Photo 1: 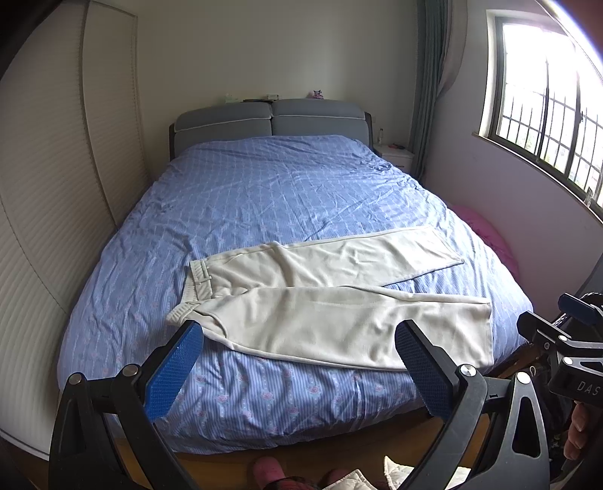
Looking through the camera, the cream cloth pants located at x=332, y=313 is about 560mm away.
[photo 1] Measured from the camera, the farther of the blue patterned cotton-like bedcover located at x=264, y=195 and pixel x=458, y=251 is the blue patterned cotton-like bedcover located at x=264, y=195.
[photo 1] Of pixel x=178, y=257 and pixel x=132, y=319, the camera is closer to pixel x=132, y=319.
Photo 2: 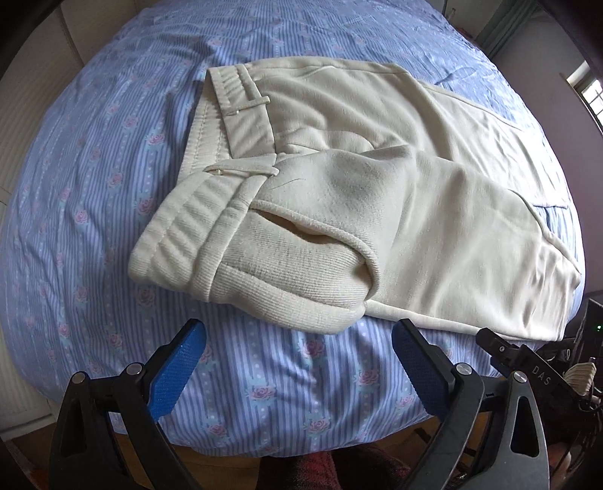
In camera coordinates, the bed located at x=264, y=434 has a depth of 176mm.
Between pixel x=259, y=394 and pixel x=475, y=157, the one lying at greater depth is pixel x=475, y=157.
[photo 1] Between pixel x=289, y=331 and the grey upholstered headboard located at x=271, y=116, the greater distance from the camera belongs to the grey upholstered headboard located at x=271, y=116.
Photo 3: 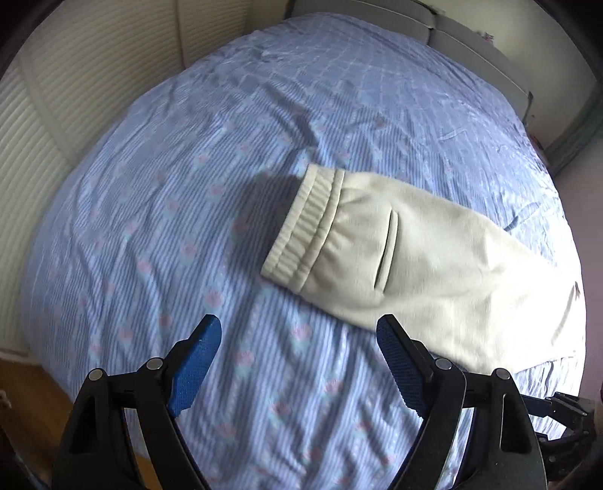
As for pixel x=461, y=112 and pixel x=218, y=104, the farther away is pixel x=461, y=112.
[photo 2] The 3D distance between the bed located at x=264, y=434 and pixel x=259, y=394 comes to 50mm.
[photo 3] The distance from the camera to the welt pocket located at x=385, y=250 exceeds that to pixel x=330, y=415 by 48mm.
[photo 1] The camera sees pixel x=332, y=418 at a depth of 426mm.
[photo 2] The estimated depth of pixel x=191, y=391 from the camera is 172mm.
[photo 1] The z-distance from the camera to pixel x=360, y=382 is 451mm.
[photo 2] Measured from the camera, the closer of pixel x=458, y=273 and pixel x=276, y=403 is pixel x=276, y=403.
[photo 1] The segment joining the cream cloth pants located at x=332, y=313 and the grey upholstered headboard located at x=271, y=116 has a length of 1877mm.
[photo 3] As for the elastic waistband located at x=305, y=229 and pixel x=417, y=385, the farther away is the elastic waistband located at x=305, y=229.
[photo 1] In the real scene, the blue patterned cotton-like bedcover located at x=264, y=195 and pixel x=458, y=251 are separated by 869mm, point to point.
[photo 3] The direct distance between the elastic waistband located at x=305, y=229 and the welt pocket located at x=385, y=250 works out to 96mm.
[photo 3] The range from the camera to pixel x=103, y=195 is 270mm.
